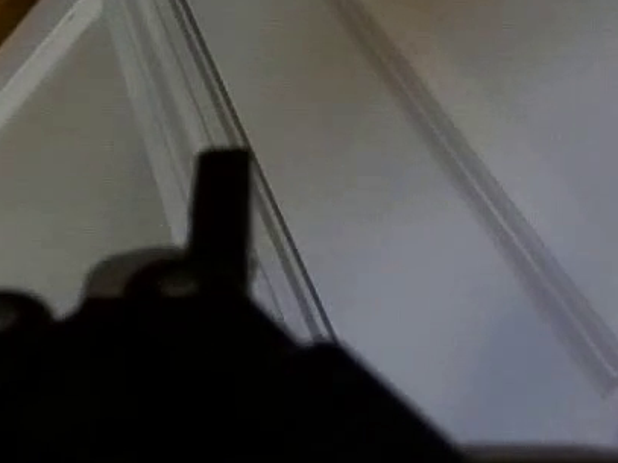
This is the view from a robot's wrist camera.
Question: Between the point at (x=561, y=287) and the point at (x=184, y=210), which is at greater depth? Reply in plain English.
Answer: That's the point at (x=184, y=210).

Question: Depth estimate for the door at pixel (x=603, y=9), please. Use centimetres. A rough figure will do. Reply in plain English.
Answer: That's 59cm.

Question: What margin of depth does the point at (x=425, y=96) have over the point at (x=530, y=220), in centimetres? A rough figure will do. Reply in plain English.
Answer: Roughly 11cm.

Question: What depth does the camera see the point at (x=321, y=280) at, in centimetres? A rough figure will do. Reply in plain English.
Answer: About 65cm.

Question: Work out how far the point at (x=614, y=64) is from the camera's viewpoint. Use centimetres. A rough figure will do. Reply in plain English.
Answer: The depth is 57cm.

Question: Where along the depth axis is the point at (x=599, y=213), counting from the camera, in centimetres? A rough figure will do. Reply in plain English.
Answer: That's 53cm.

